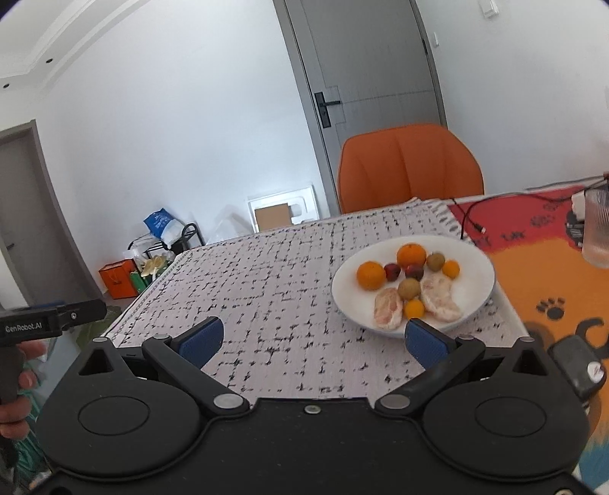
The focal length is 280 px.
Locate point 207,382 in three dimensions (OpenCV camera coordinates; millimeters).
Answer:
(-27, 33, 63)

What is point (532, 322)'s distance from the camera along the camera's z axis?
0.25 m

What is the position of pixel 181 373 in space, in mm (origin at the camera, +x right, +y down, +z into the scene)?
(-35, 32, 65)

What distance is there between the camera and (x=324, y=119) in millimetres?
1640

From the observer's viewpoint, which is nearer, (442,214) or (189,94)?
(442,214)

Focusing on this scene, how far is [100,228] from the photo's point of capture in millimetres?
2146

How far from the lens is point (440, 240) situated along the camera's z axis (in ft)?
1.26

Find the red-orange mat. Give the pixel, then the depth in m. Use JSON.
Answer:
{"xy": [533, 274], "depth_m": 0.314}

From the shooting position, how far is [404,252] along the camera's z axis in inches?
15.03

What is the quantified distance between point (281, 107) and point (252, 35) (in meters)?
0.56

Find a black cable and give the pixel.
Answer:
(477,226)

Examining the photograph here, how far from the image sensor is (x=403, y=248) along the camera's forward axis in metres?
0.39

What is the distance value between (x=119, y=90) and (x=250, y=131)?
1.24m

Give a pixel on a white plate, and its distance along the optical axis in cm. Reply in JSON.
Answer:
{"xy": [476, 263], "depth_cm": 32.4}

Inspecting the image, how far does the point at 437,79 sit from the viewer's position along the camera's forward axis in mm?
1428

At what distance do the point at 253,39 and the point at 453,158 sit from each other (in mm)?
1493

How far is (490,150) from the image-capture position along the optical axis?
1.10m

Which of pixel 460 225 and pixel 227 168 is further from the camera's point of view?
pixel 227 168

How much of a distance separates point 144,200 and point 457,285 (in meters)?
2.34

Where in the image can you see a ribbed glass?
[598,229]

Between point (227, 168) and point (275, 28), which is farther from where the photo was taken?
point (227, 168)
